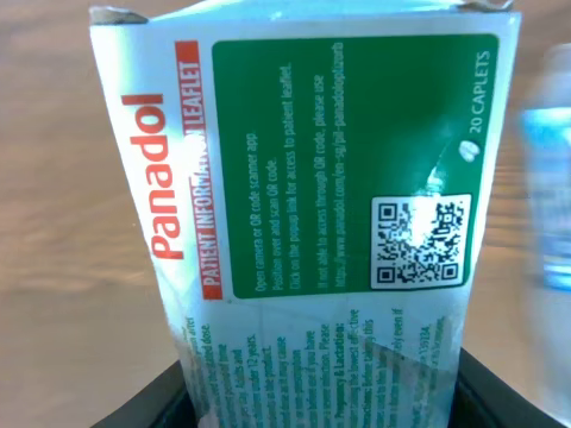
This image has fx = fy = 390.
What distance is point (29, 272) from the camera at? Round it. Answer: Approximately 37 cm.
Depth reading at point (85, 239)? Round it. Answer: Approximately 37 cm.
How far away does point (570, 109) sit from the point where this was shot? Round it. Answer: Approximately 37 cm.
